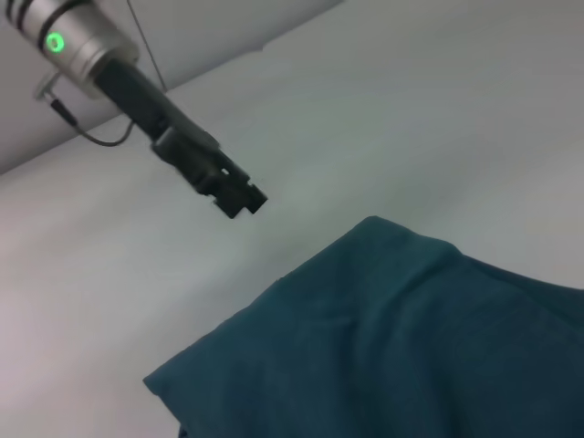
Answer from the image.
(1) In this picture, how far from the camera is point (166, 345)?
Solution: Roughly 45.9 centimetres
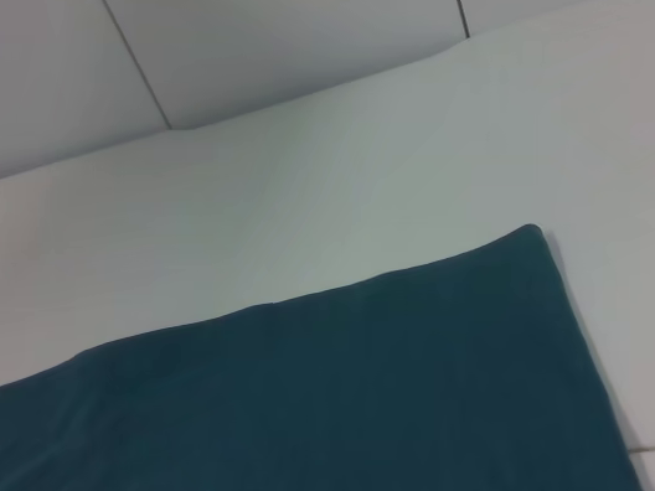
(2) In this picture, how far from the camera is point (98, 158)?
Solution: Roughly 100.6 centimetres
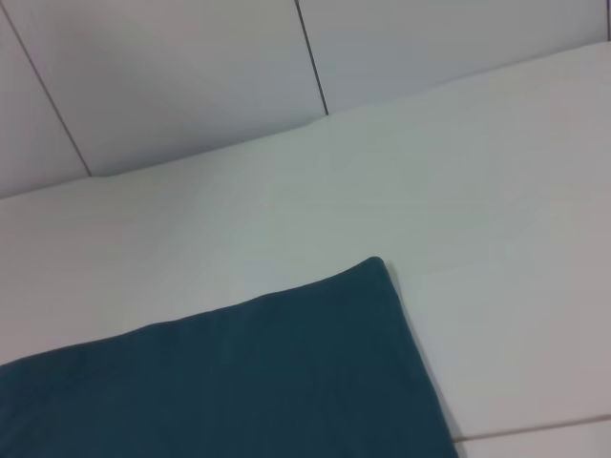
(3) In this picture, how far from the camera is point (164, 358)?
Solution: Roughly 48.3 centimetres
